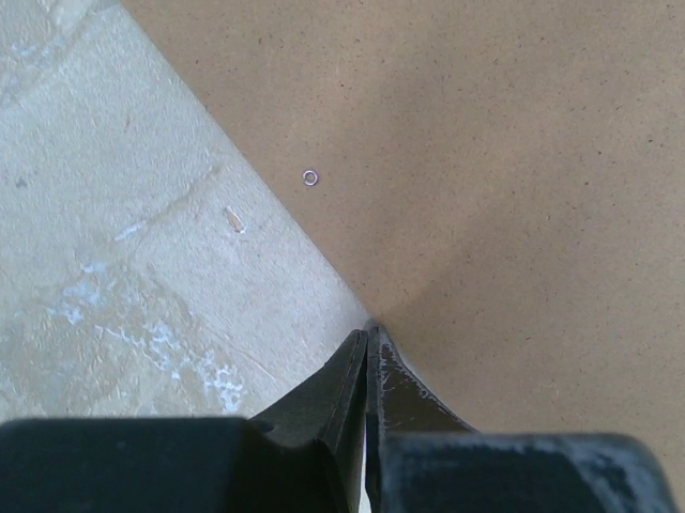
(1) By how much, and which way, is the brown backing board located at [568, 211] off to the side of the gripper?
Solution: It's 60 millimeters right.
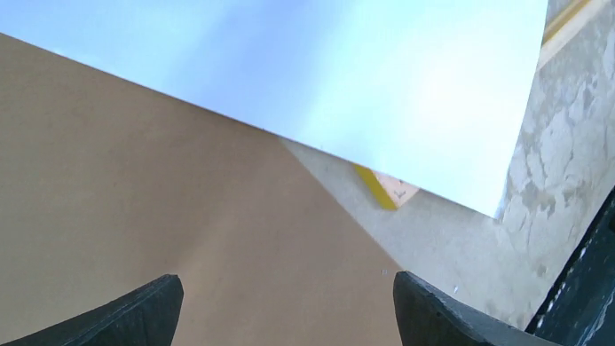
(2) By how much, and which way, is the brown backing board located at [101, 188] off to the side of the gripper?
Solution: It's 115 millimeters left.
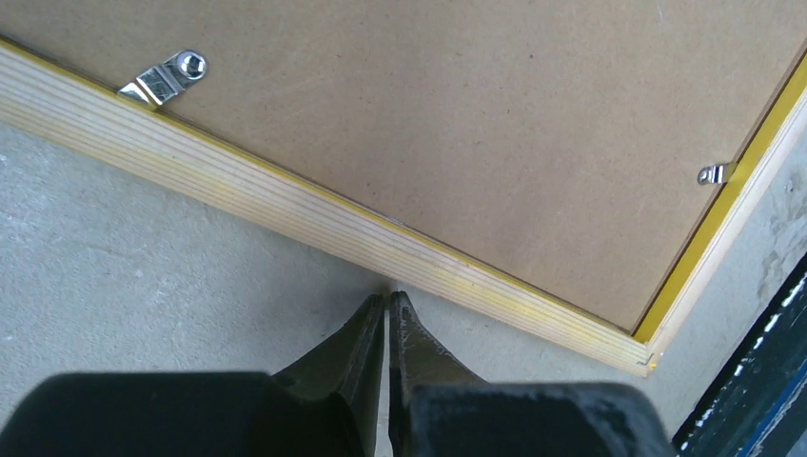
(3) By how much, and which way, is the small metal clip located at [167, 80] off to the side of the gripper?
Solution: It's 56 millimeters left.
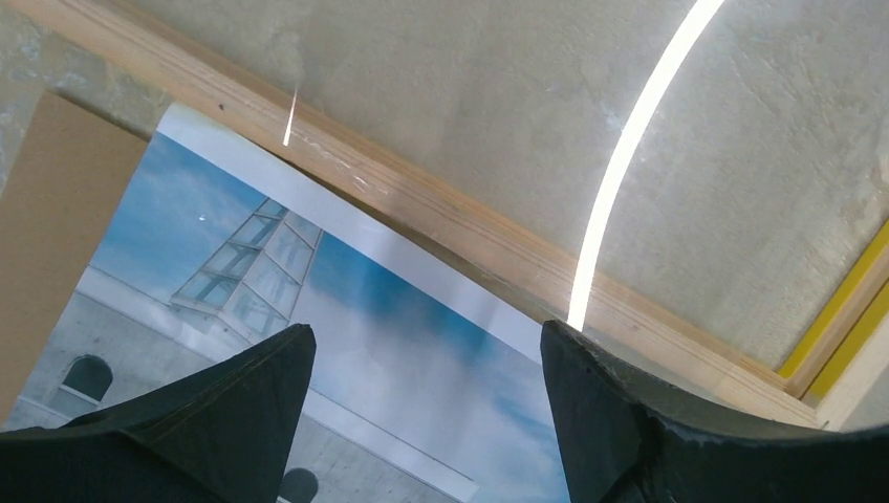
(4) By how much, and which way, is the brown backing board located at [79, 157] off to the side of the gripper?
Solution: It's 133 millimeters left.
